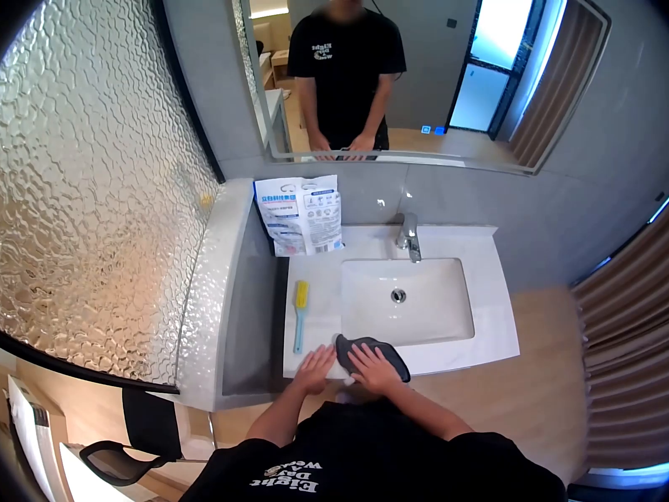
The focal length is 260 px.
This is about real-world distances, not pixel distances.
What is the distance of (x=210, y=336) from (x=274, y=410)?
0.28m

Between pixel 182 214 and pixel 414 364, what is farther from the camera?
pixel 414 364

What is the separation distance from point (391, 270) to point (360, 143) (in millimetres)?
597

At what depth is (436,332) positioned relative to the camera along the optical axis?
30.36 inches

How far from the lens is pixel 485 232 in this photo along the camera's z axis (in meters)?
0.89

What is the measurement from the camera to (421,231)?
2.905ft

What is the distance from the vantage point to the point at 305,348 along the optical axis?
73.3 cm

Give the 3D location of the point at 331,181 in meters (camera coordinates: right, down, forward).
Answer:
(-0.010, -0.191, 0.694)

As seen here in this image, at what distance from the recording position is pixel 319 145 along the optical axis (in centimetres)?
108.2

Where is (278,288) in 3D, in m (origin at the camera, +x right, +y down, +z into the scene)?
(-0.222, 0.146, 0.994)

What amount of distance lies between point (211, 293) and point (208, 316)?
0.210 ft

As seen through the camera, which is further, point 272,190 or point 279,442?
point 272,190

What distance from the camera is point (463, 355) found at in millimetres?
708

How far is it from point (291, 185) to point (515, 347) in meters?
0.91

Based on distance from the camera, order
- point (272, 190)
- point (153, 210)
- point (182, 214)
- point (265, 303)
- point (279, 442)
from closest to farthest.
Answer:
point (279, 442) < point (153, 210) < point (182, 214) < point (272, 190) < point (265, 303)

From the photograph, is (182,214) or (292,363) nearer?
(182,214)

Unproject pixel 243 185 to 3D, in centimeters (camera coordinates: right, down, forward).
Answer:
(-25.1, -17.9, 66.6)

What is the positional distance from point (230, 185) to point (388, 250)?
56.6 cm

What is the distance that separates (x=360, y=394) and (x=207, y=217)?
1.26 meters

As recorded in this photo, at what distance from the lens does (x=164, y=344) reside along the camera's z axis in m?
0.40

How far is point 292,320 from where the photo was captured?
785mm

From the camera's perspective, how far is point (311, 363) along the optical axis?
27.98 inches

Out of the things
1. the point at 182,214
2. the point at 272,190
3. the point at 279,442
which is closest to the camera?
the point at 279,442
